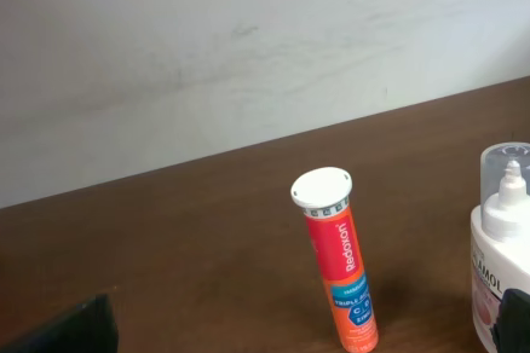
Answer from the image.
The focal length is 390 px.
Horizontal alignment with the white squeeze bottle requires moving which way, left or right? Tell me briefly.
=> Right, I think.
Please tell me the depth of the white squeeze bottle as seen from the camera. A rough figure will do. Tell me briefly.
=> About 8 inches from the camera.
